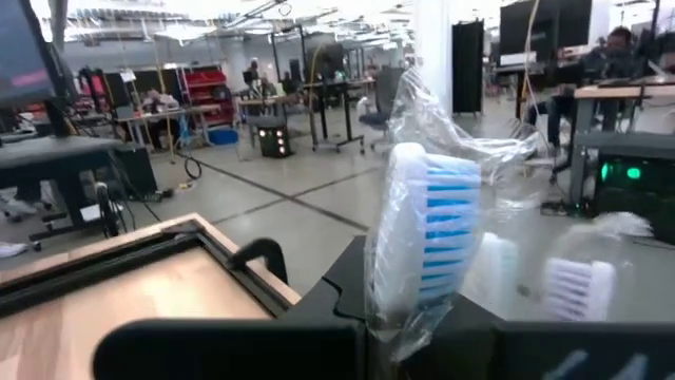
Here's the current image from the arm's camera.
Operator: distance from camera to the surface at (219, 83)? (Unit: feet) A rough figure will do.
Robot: approximately 19 feet
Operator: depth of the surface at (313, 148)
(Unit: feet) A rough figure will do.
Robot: approximately 16 feet
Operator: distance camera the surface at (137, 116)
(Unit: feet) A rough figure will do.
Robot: approximately 18 feet
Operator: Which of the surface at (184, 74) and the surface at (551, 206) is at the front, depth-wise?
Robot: the surface at (551, 206)
